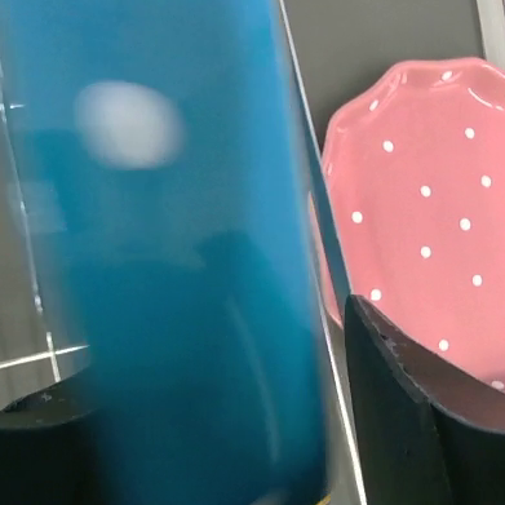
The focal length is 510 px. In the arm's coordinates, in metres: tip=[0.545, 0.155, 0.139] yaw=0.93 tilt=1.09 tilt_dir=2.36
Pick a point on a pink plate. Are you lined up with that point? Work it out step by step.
Pink plate: at (477, 231)
Where the gripper would land if lowered straight down: (223, 318)
Gap right in the picture ≈ 0.146 m
Gap up in the picture ≈ 0.052 m
Picture right, in the arm's axes = (cos(yaw), sin(yaw)) = (cos(0.93), sin(0.93)) = (0.598, 0.802)
Picture up, in the arm's axes = (-sin(yaw), cos(yaw)) = (-0.802, 0.598)
Move = gap right * picture right + gap up * picture up = 0.146 * (0.598, 0.802) + 0.052 * (-0.802, 0.598) = (0.046, 0.148) m
New position = tip + move = (0.545, 0.155) + (0.046, 0.148) = (0.591, 0.303) m
Distance to move = sqrt(0.046^2 + 0.148^2) = 0.155 m
Lined up (within 0.02 m)? 0.155 >= 0.02, so no
